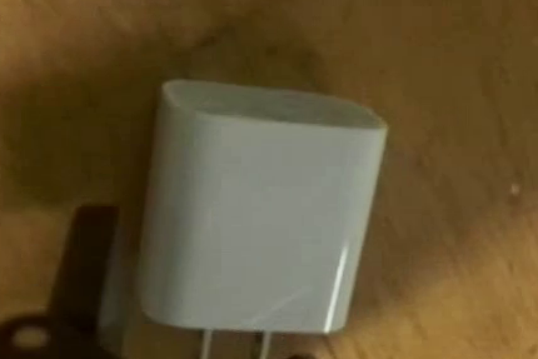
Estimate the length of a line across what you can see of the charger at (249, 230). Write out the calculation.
True size: about 4.0 cm
Edge pixels: (145, 218), (361, 244)
Size in pixels = sqrt((361 - 145)^2 + (244 - 218)^2) = 218 px
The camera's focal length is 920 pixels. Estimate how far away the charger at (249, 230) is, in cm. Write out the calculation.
Distance = focal length * true size / size in pixels = 920 * 4.0 / 218 = 16.9 cm
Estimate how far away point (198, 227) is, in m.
0.162
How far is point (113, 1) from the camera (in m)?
0.181
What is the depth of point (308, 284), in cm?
16.8
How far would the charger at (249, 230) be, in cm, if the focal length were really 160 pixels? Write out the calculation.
Distance = focal length * true size / size in pixels = 160 * 4.0 / 218 = 2.9 cm
